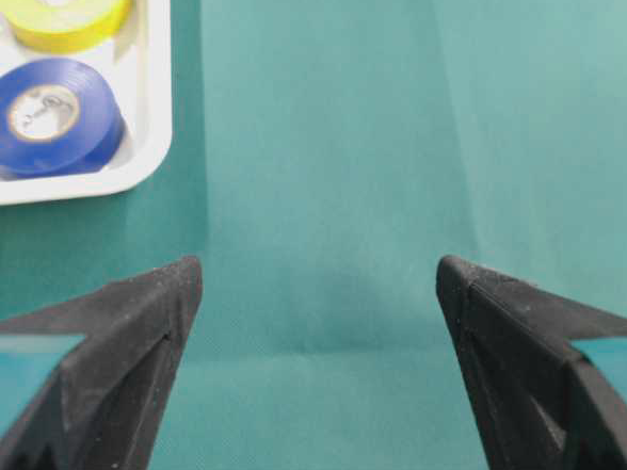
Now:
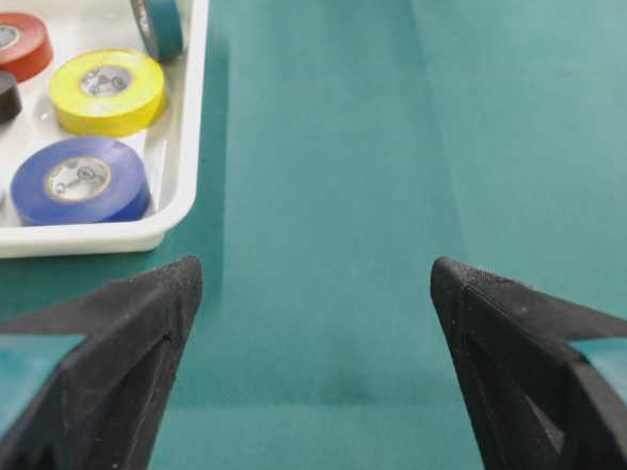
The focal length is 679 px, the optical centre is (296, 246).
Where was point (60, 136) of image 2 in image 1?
[18, 56]
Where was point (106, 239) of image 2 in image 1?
[80, 193]
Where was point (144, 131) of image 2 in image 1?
[110, 40]
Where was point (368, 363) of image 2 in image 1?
[360, 308]
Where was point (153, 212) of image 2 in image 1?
[129, 145]
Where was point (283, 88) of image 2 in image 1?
out of view
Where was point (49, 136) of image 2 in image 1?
[7, 56]
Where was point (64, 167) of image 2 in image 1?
[27, 98]
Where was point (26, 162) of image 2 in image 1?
out of view
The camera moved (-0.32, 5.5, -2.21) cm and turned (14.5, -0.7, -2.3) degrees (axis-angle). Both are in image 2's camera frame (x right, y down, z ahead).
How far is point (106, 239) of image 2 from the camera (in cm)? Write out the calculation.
Same point in image 1: (80, 193)
Lens distortion: small
Without the rotation = (80, 193) rotated by (-14.5, 0.7, 2.3) degrees = (86, 357)
Parallax in y = 357 - 239 = 118 px
Pixels from centre = 357 - 246 = 111 px
Depth = (focal length × move down - pixels from centre × move ahead) / parallax = (679 × 5.5 - 111 × (-2.21)) / 118 = (3734.5 - (-245.31)) / 118 = 3979.81 / 118 = 33.7 cm
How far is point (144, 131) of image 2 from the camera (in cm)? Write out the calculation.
Same point in image 1: (110, 40)
Lens distortion: small
Without the rotation = (110, 40) rotated by (-14.5, 0.7, 2.3) degrees = (131, 211)
Parallax in y = 211 - 131 = 80 px
Pixels from centre = 211 - 246 = -35 px
Depth = (focal length × move down - pixels from centre × move ahead) / parallax = (679 × 5.5 - (-35) × (-2.21)) / 80 = (3734.5 - 77.35) / 80 = 3657.15 / 80 = 45.7 cm
